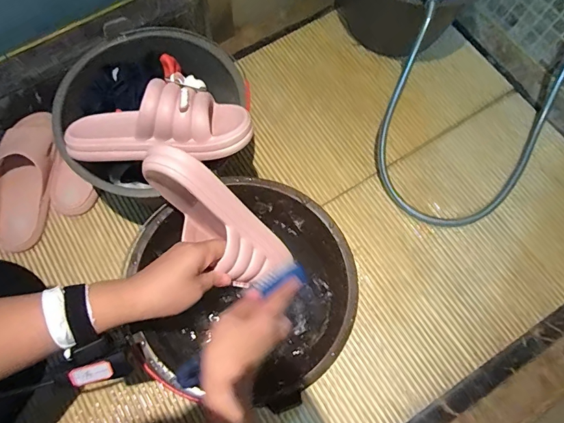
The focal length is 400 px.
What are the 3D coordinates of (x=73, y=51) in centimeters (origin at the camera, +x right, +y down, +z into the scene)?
(-37.0, -28.4, 67.6)

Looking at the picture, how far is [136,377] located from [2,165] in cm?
44.4

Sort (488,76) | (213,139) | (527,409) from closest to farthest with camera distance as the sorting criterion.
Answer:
1. (213,139)
2. (527,409)
3. (488,76)

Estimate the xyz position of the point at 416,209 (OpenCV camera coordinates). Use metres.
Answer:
(0.238, -0.003, 0.732)

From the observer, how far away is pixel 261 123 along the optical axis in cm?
76.2

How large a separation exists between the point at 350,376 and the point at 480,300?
251mm

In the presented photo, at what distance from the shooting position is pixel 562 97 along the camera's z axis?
861 millimetres

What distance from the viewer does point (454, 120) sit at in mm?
798

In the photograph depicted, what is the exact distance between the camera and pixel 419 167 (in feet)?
2.486

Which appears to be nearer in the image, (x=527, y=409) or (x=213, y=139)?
(x=213, y=139)

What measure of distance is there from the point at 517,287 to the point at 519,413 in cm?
19.4

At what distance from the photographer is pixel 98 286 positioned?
1.269 feet

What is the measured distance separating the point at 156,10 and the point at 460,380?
831mm

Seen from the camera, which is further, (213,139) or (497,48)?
(497,48)

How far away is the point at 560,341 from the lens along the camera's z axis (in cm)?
68.6

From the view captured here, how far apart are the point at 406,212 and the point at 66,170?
61.0 cm

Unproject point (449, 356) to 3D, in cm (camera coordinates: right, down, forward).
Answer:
(26.1, 22.8, 64.9)

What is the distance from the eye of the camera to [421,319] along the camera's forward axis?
67.1 centimetres

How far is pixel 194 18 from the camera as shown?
2.432 ft

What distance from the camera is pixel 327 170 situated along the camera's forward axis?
0.746 meters

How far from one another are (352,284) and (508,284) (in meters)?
0.358

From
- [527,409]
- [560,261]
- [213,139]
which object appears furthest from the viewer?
[560,261]
